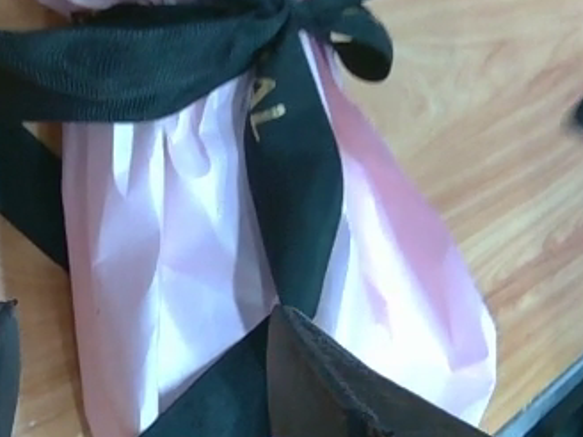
Measured from the camera, the spot at pixel (519, 386) sits behind the spot at pixel (251, 279) by 226 millimetres.
In the depth comparison of the spot at pixel (471, 247) and the spot at pixel (116, 365), the closer one is the spot at pixel (116, 365).
Seen from the camera, the spot at pixel (482, 27) lies at a depth of 395 millimetres.
